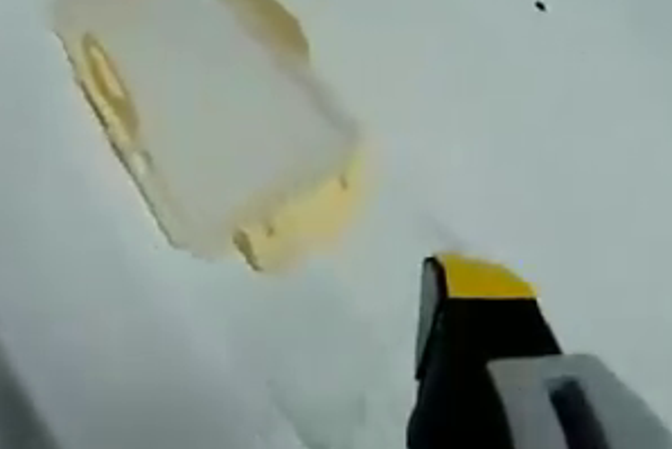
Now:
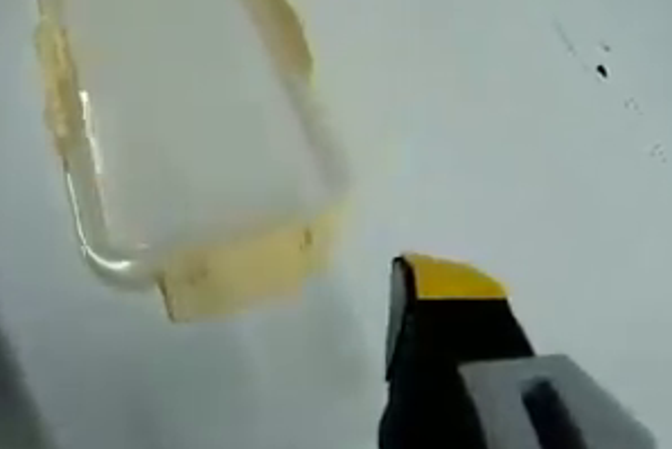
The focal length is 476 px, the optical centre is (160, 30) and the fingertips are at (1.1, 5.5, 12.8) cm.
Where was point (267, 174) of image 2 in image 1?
[292, 142]
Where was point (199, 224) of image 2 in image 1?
[251, 192]
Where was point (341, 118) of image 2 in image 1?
[341, 85]
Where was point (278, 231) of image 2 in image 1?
[317, 184]
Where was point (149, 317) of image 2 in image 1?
[237, 273]
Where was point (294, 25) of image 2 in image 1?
[288, 21]
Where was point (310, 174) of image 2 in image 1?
[327, 135]
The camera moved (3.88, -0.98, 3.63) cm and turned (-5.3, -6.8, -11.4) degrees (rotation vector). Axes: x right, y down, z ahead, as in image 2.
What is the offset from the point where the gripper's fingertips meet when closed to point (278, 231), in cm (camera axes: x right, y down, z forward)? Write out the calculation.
Match in image 1: (317, 184)
Lens distortion: large, but it mostly cancels out here
Without the rotation = (317, 184) rotated by (5.3, 6.8, 11.4) degrees = (346, 176)
Parallax in x = 346 - 278 = 68 px
Pixels from centre = 346 - 160 = 186 px
Depth = (focal length * move right - pixels from centre * move ahead) / parallax = (476 * 3.88 - 186 * 3.63) / 68 = (1846.88 - 675.18) / 68 = 1171.7 / 68 = 17.2 cm
Right of the camera ~ 4.6 cm
Down from the camera ~ 7.9 cm
From the fingertips = (right, down, depth) - fingertips = (4.6, 7.9, 17.2) - (1.1, 5.5, 12.8) = (3.5, 2.4, 4.4) cm
Would closing now pinch that exact spot? no
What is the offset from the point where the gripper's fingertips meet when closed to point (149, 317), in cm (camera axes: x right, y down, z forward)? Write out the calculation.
Match in image 1: (237, 273)
Lens distortion: large, but it mostly cancels out here
Without the rotation = (237, 273) rotated by (5.3, 6.8, 11.4) degrees = (247, 240)
Parallax in x = 247 - 149 = 98 px
Pixels from centre = 247 - 160 = 87 px
Depth = (focal length * move right - pixels from centre * move ahead) / parallax = (476 * 3.88 - 87 * 3.63) / 98 = (1846.88 - 315.81) / 98 = 1531.07 / 98 = 15.6 cm
Right of the camera ~ -0.4 cm
Down from the camera ~ 10.8 cm
From the fingertips = (right, down, depth) - fingertips = (-0.4, 10.8, 15.6) - (1.1, 5.5, 12.8) = (-1.5, 5.3, 2.8) cm
Would closing now pinch that exact spot? no
